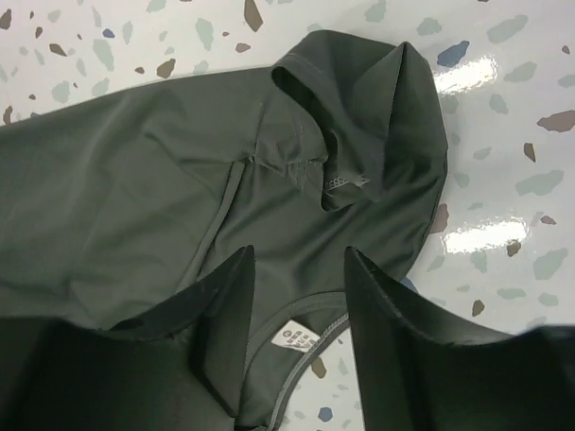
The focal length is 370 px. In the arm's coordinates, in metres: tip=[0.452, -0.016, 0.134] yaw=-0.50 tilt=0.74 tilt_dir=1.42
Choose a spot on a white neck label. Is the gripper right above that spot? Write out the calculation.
White neck label: at (296, 336)
Where the gripper would land: (348, 206)
Gap right in the image ≈ -0.042 m
Gap up in the image ≈ -0.113 m
Image right, in the arm's axes = (cos(yaw), sin(yaw)) = (cos(-0.50), sin(-0.50)) = (0.878, -0.479)
Image up, in the arm's axes = (-sin(yaw), cos(yaw)) = (0.479, 0.878)
Move = gap right * image right + gap up * image up = -0.042 * (0.878, -0.479) + (-0.113) * (0.479, 0.878) = (-0.091, -0.079) m
Goal = tip + move = (0.452, -0.016) + (-0.091, -0.079) = (0.361, -0.095) m
Length of the move = sqrt((-0.091)^2 + (-0.079)^2) = 0.121 m
Lined up (within 0.02 m)? 0.121 >= 0.02, so no
